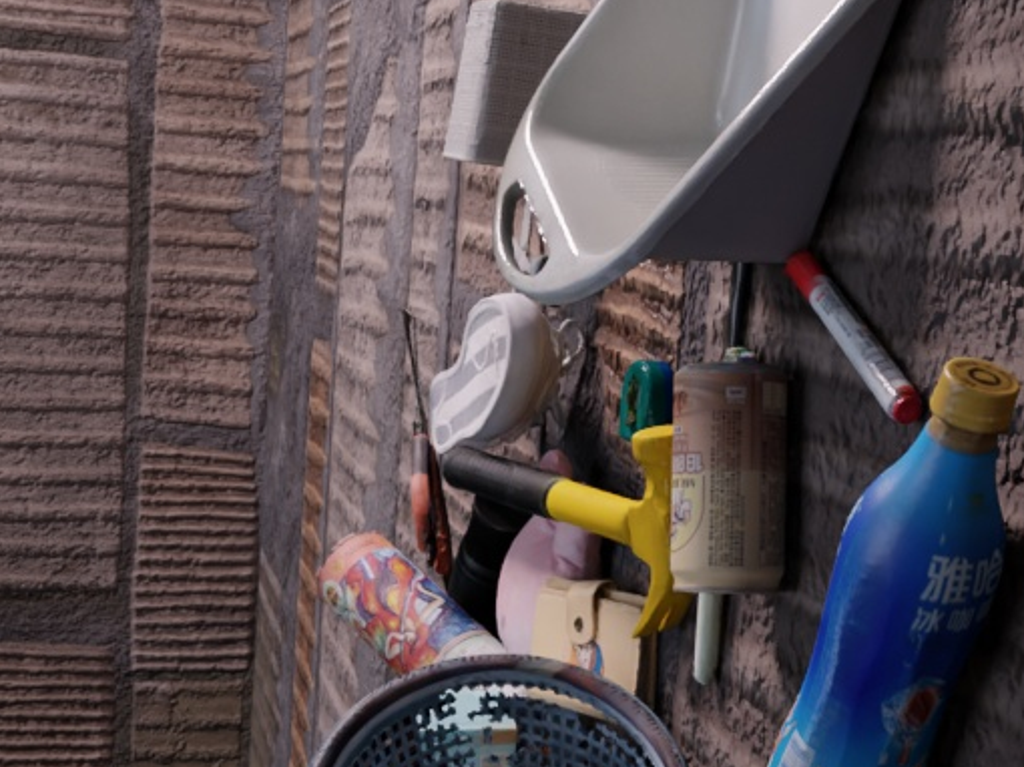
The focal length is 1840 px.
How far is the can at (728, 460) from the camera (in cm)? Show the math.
Opposite edges: (731, 356), (727, 594)
Real span across the view ≈ 12.1 cm
Span in pixels = √((731 − 727)² + (594 − 356)²) = 238 px
Depth = focal length × real span / span in pixels = 1840 × 12.1 / 238 = 93.5 cm
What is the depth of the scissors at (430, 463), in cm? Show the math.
Opposite edges: (407, 310), (446, 589)
Real span across the view ≈ 21.5 cm
Span in pixels = √((446 − 407)² + (589 − 310)²) = 282 px
Depth = focal length × real span / span in pixels = 1840 × 21.5 / 282 = 140.3 cm
